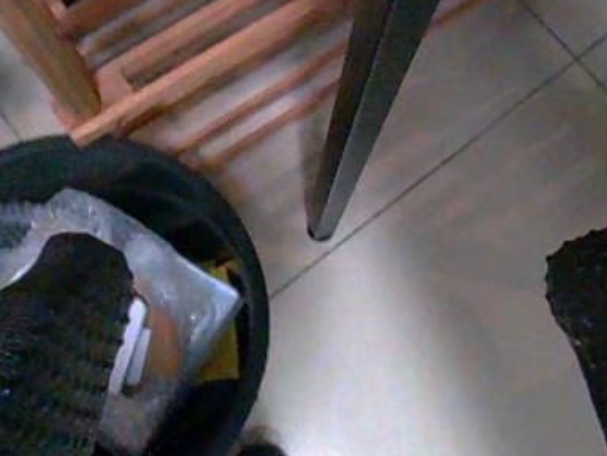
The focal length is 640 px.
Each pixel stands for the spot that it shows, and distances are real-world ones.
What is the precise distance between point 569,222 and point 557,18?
0.238m

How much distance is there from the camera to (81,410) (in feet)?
0.267

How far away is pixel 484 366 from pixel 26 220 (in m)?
0.440

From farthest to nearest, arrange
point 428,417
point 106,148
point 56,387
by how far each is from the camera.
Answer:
1. point 428,417
2. point 106,148
3. point 56,387

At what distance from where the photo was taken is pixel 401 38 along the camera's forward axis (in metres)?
0.268

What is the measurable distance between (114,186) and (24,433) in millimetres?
444

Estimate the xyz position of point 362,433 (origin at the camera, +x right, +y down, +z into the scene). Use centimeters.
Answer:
(5.6, 19.6, 61.9)

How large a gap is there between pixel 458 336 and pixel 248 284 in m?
0.282

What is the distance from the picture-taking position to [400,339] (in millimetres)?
639

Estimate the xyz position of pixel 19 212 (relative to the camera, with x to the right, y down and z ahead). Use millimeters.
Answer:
(-214, -11, 482)

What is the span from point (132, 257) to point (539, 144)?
0.445 m

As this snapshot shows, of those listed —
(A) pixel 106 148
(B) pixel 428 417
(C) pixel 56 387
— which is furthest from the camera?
(B) pixel 428 417

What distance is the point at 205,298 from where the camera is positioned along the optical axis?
51.3cm

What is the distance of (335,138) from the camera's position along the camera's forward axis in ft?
1.348

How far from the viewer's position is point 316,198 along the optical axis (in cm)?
56.1

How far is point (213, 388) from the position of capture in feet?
1.707

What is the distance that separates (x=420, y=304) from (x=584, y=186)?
0.220m

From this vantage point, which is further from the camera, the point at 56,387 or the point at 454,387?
the point at 454,387

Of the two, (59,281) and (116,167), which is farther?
(116,167)

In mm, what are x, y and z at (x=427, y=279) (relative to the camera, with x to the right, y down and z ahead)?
(125, 52, 653)

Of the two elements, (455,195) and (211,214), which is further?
(455,195)

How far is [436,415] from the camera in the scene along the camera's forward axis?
2.048 feet

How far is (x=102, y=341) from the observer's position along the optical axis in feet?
0.295
